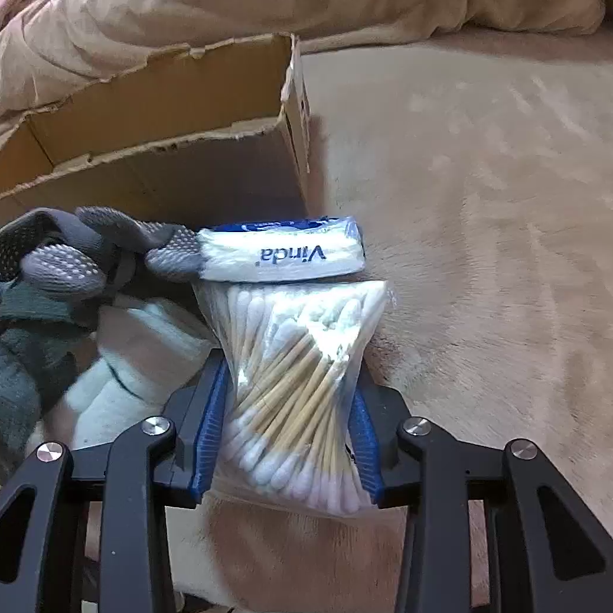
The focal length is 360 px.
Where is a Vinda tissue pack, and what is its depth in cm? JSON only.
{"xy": [283, 254], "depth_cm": 11.6}
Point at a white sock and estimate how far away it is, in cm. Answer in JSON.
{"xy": [124, 377], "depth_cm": 14.0}
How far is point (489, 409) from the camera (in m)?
0.12
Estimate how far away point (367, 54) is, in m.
0.32
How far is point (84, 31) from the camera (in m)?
0.36
